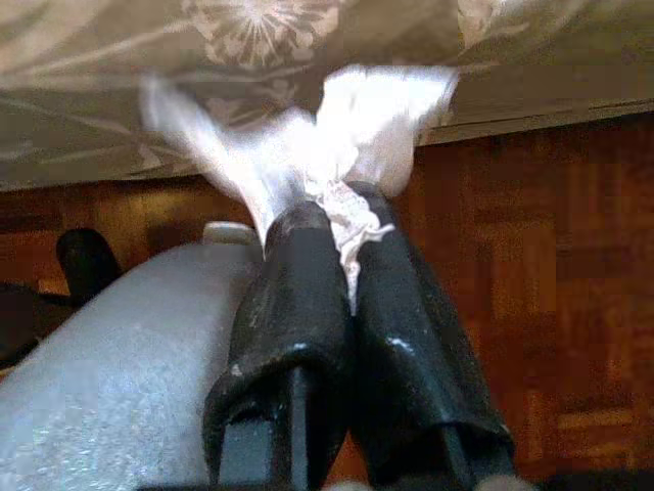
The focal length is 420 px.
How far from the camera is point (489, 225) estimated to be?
2.171 feet

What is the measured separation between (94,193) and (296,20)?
1.756 feet

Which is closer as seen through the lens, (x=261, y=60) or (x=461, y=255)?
(x=261, y=60)

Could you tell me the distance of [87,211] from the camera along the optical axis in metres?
0.630

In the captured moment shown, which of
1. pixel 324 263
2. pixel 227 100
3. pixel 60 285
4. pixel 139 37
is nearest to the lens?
pixel 324 263

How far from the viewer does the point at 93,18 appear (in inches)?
8.15

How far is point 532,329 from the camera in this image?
27.56 inches

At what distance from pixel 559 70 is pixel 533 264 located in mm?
462

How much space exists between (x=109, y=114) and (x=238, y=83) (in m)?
0.091

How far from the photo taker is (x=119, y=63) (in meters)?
0.224

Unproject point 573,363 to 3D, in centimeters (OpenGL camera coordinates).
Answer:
(43.9, -21.9, -72.0)

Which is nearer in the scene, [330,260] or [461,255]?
[330,260]

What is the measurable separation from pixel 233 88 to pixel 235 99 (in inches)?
0.68

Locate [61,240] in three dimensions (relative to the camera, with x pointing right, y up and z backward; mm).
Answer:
(-403, -2, -622)

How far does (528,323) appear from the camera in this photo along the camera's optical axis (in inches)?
27.39

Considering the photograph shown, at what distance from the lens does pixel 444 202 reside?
0.651 m

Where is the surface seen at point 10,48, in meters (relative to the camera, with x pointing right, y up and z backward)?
(-0.164, 0.099, -0.213)

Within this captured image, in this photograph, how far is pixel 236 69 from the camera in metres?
0.237

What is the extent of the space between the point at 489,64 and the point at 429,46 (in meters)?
0.054

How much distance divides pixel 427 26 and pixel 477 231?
0.487 m

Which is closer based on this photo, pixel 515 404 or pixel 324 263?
pixel 324 263

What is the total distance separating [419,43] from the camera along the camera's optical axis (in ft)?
0.771

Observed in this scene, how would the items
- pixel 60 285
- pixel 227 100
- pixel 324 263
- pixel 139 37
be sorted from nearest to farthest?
pixel 324 263 < pixel 139 37 < pixel 227 100 < pixel 60 285
